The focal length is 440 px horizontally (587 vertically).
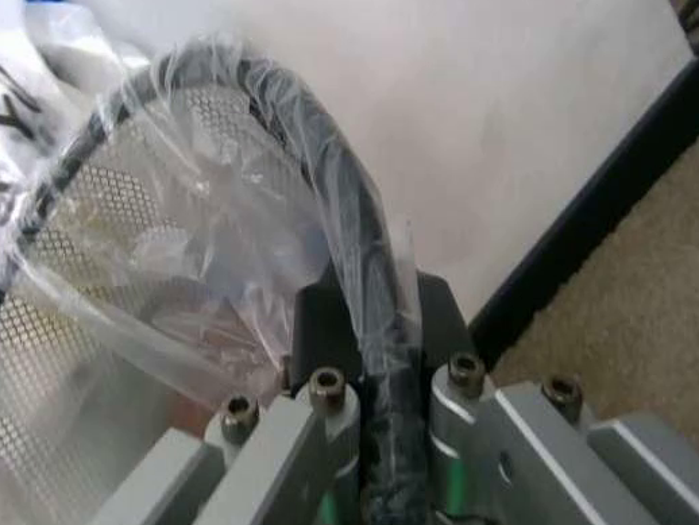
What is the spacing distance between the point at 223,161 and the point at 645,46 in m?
0.45

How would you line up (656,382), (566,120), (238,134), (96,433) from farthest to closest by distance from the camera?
(566,120) → (656,382) → (96,433) → (238,134)

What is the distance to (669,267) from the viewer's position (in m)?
0.41

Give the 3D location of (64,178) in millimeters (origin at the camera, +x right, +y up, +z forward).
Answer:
(-113, 25, 164)

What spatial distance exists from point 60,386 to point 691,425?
0.41 meters

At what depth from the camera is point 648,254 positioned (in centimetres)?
43.2

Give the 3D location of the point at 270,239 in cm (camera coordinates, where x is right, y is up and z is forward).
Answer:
(-2.9, 0.6, 15.8)

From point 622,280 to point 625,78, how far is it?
0.14m

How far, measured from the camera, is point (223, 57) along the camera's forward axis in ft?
0.42

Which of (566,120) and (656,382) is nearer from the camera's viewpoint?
(656,382)

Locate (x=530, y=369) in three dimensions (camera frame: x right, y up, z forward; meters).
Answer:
(0.184, -0.082, 0.462)

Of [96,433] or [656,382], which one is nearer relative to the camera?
[96,433]

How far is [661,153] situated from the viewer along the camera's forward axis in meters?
0.46

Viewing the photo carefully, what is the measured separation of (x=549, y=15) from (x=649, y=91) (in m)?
0.12

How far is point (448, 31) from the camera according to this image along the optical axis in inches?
15.79

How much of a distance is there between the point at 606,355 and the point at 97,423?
0.41m

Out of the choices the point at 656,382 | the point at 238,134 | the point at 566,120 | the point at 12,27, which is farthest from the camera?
the point at 566,120

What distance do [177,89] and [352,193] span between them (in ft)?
0.23

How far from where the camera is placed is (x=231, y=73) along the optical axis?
128 mm

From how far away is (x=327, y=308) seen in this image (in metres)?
0.12

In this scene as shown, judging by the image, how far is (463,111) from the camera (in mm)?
421

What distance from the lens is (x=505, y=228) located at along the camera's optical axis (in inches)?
18.07

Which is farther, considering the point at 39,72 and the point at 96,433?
the point at 39,72
